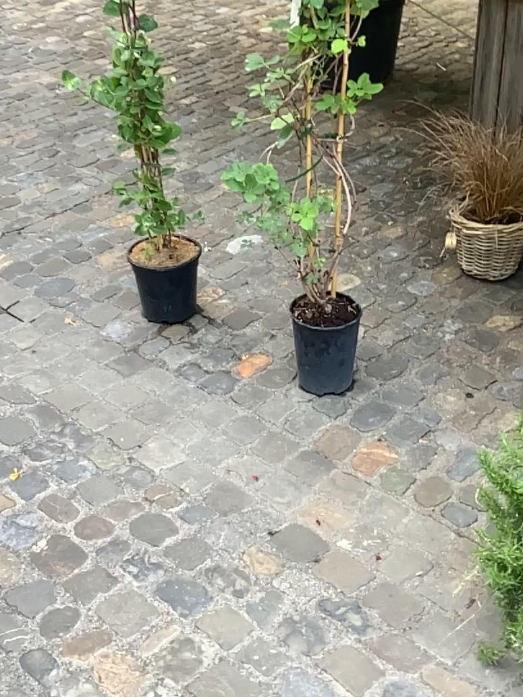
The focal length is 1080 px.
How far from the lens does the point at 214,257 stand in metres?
3.41

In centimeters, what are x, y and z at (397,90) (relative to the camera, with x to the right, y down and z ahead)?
(60, -114, 468)

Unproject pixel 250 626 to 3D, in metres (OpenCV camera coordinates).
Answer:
(-0.02, 0.52, 2.05)

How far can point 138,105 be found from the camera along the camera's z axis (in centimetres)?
275

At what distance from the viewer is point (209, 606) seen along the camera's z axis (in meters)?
2.10

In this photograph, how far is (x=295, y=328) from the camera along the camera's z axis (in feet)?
8.79

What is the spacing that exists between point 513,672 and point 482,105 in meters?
2.02

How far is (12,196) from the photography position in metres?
3.83

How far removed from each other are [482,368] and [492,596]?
97cm

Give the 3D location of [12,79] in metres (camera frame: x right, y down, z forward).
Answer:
(-1.14, -1.23, 4.86)

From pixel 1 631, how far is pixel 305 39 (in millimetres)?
1350

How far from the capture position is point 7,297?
319 centimetres

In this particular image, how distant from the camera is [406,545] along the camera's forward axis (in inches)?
89.5

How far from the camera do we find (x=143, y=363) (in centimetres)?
288

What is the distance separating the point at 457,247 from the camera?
316 centimetres
